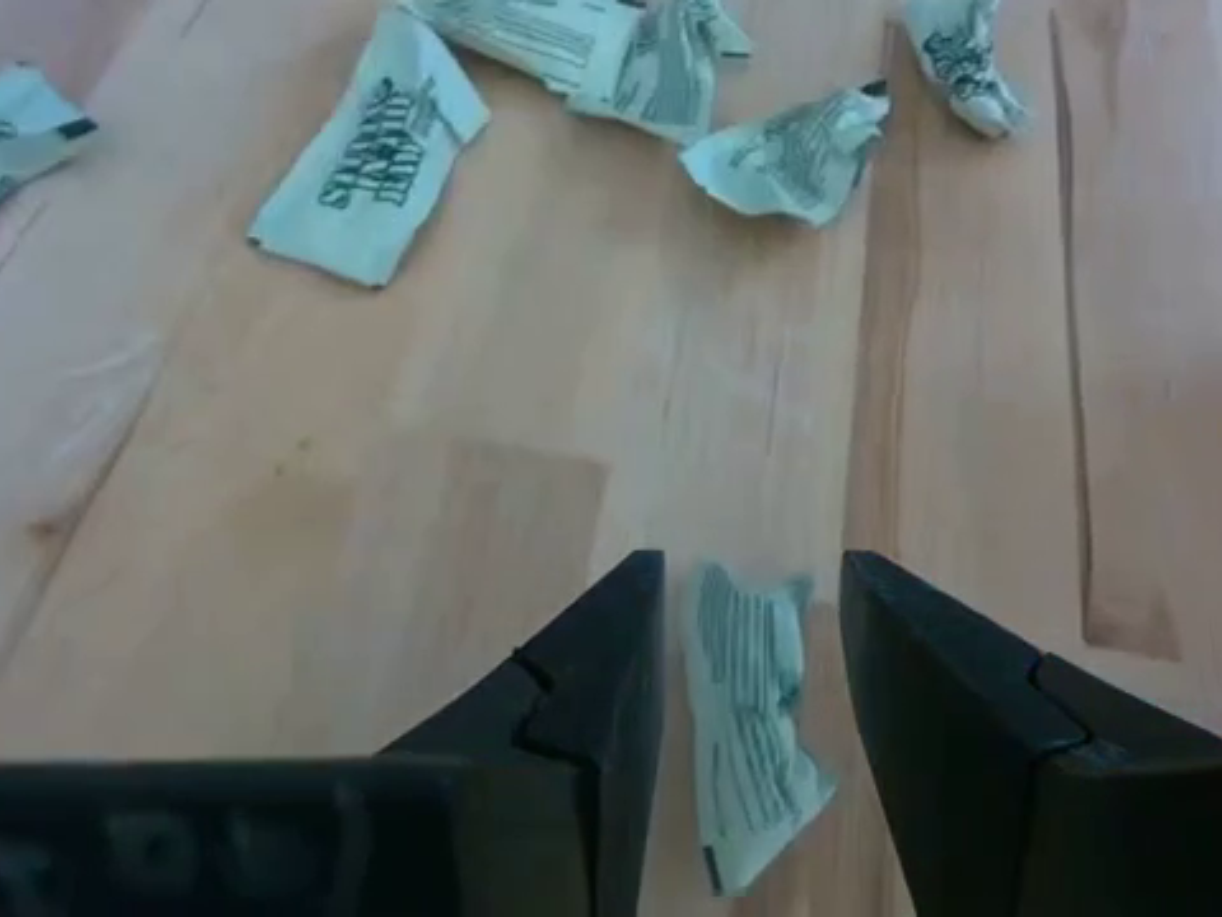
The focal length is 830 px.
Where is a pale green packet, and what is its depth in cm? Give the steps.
Location: (762, 785)
Opposite edges: (748, 588), (770, 863)
Apparent size = √((770 − 748)² + (863 − 588)²) = 276 px
Actual size ≈ 4.2 cm
Depth = focal length × actual size ÷ apparent size = 830 × 4.2 ÷ 276 = 12.6 cm
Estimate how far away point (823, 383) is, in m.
0.163
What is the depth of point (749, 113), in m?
0.193
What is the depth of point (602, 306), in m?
0.168
